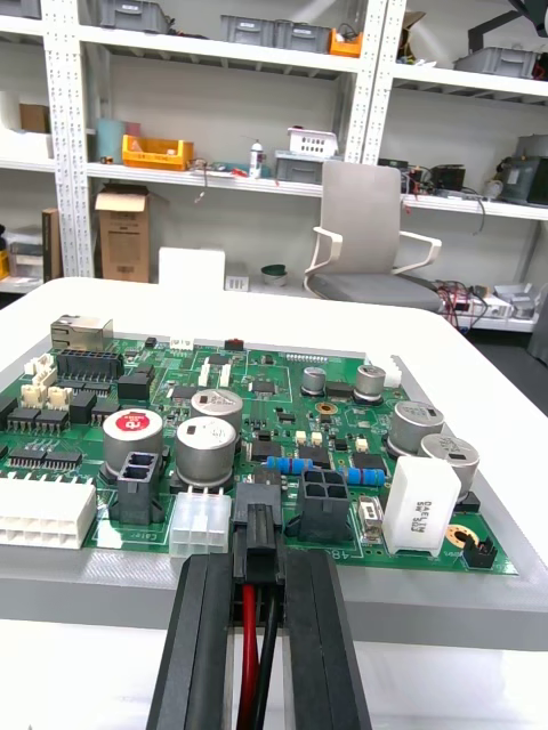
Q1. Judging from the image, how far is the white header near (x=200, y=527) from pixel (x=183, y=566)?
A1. roughly 1.3 centimetres

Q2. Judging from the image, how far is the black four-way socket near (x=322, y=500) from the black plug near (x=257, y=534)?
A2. roughly 2.2 centimetres

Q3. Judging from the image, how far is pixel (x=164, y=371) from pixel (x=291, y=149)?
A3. roughly 232.3 centimetres

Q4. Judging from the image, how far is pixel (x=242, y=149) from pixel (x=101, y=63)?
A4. roughly 86.9 centimetres

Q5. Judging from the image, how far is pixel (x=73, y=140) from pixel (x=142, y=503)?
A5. roughly 248.8 centimetres

